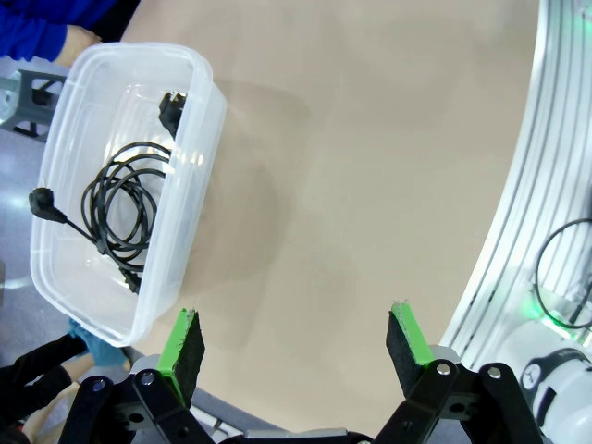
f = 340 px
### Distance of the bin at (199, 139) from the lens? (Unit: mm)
341 mm

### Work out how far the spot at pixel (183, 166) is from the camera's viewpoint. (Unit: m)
0.31 m

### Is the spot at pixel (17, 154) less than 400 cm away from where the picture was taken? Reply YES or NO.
YES

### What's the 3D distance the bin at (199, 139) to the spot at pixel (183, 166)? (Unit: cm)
5 cm

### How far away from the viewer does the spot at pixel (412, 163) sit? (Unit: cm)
36 cm

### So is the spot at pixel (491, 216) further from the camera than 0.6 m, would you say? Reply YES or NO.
NO

